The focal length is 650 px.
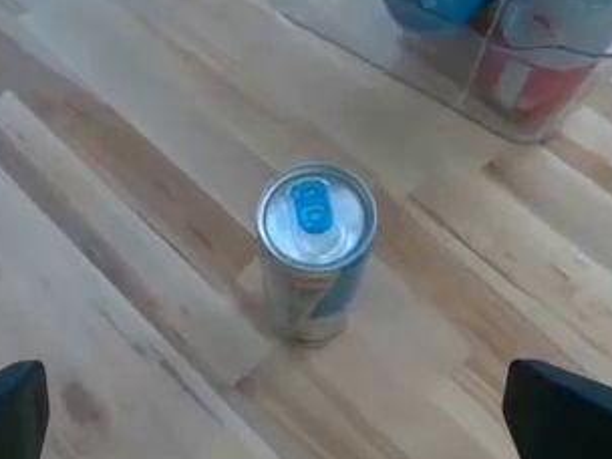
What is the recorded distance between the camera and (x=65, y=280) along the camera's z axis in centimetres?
41.4

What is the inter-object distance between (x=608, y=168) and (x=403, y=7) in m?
0.17

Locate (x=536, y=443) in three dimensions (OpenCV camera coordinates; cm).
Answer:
(3.5, 3.3, 10.2)

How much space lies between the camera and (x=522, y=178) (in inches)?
17.64

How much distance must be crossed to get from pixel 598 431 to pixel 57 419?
357mm

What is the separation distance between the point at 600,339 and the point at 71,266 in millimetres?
331

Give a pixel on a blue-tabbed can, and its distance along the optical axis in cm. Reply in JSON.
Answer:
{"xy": [315, 244], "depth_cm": 28.3}

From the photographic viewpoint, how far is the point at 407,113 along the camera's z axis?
46.7 cm

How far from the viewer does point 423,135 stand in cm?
46.0

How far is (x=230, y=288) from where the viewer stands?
41.4 centimetres

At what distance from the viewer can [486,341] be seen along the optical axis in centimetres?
40.4

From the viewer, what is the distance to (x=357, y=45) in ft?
1.61

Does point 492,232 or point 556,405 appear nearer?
point 556,405

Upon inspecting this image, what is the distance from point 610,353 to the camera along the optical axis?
1.322ft

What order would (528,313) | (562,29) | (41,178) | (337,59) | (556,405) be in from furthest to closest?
1. (337,59)
2. (41,178)
3. (528,313)
4. (562,29)
5. (556,405)

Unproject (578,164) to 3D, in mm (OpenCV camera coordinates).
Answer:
(175, -41, 453)

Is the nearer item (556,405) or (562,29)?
(556,405)

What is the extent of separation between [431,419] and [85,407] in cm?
20.7
